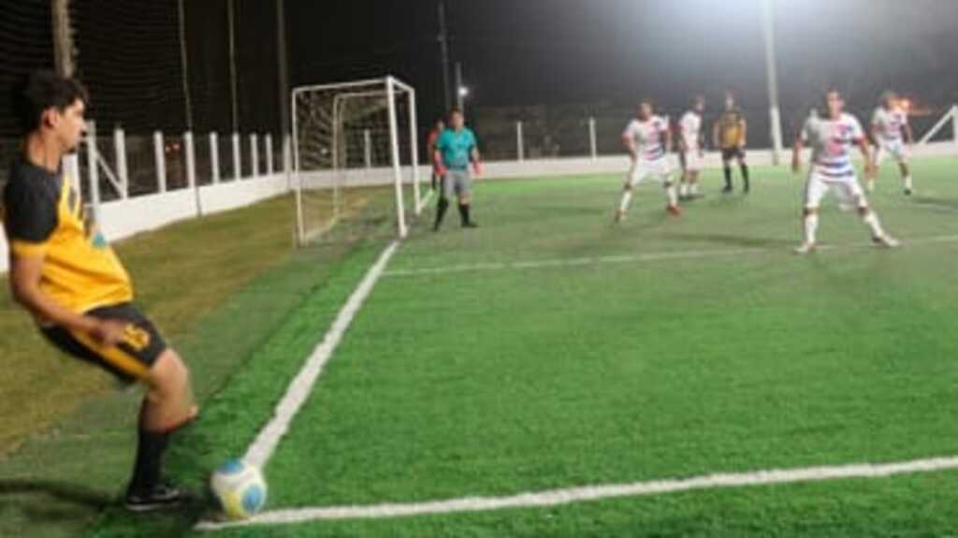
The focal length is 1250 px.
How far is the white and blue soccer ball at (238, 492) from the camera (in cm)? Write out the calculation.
Edge pixels: (238, 458), (238, 519)
Physical size ≈ 25.3 cm
Size in pixels = 519 - 458 = 61 px
Depth = focal length * physical size / size in pixels = 1250 * 25.3 / 61 = 518.4 cm
